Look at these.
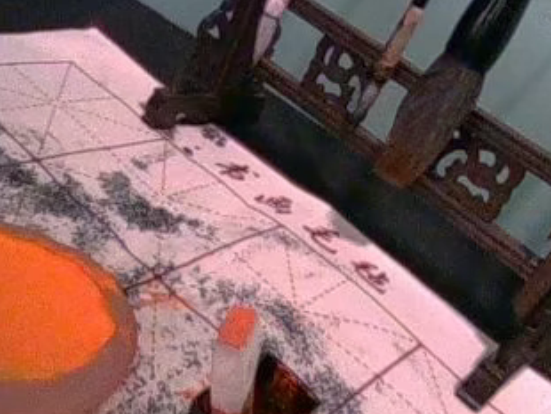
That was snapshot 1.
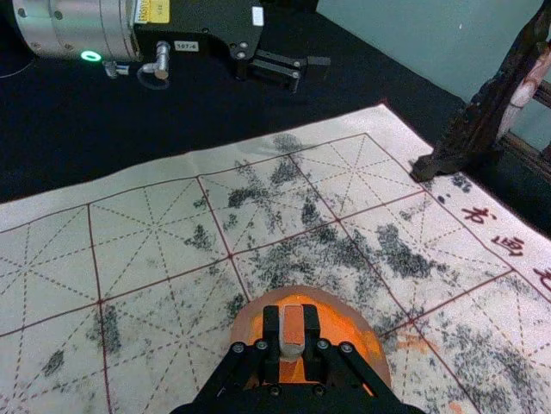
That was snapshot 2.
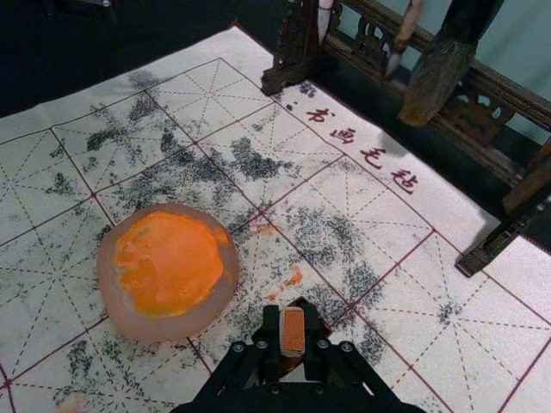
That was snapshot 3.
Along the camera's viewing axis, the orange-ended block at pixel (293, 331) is 14.2 centimeters out.
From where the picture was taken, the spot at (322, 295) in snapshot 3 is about 23.8 centimeters away.
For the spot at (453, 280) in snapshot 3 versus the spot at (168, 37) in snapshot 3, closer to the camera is the spot at (453, 280) in snapshot 3.
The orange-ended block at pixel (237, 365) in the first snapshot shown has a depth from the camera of 19.5 centimeters.
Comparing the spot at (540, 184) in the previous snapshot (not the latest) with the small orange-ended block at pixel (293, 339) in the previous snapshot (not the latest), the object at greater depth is the spot at (540, 184) in the previous snapshot (not the latest).
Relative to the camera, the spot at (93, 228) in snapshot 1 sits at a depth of 33.4 centimeters.
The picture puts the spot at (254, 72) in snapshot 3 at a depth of 37.9 centimeters.
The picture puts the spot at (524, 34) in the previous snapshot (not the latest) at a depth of 24.7 centimeters.
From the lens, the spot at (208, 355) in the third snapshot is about 21.5 centimeters away.
